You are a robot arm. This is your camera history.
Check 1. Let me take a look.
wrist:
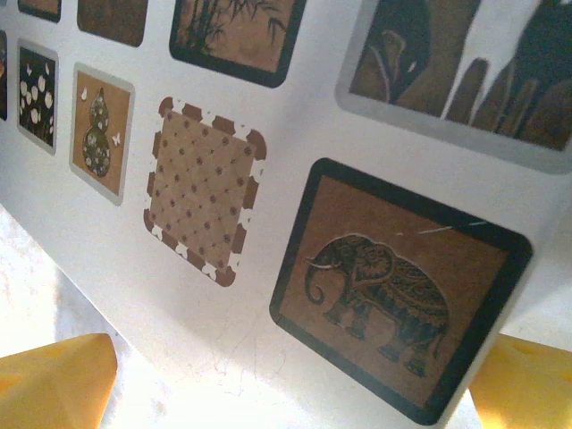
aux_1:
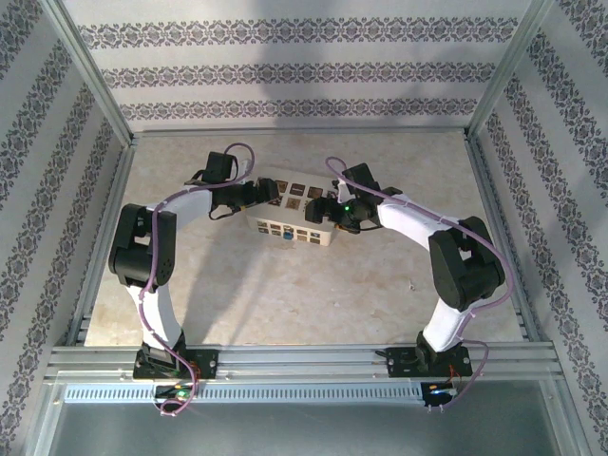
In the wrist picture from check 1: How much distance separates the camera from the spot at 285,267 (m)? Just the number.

0.07

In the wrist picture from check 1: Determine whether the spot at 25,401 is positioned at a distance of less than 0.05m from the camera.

no

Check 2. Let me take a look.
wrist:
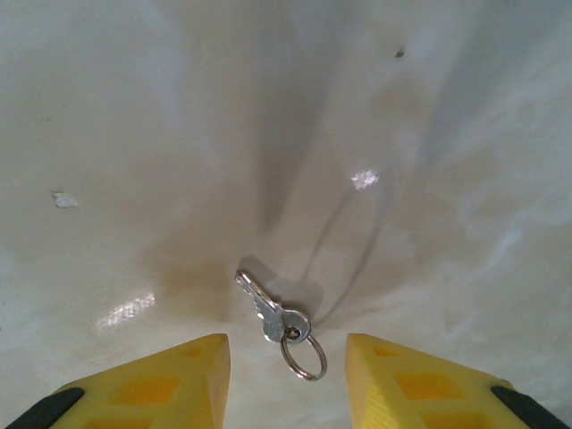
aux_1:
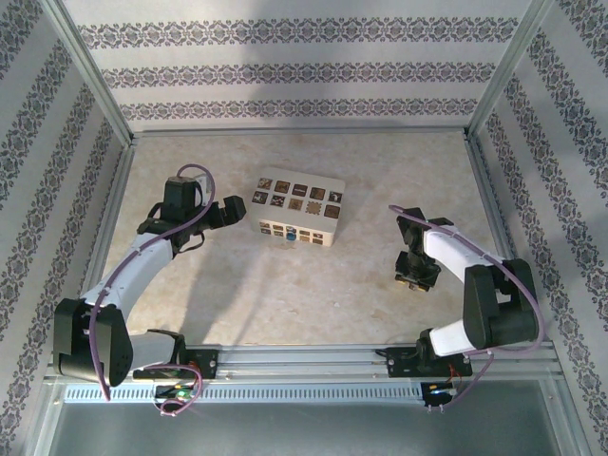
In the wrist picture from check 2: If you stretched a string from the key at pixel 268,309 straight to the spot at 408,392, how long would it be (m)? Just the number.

0.04

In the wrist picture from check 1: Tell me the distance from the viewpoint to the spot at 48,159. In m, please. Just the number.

0.14

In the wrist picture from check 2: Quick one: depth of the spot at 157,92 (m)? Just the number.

0.07

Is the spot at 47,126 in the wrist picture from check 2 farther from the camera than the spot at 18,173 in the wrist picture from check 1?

no

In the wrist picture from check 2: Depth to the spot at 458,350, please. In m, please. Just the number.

0.12

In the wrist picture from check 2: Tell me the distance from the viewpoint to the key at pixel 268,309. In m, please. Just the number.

0.10

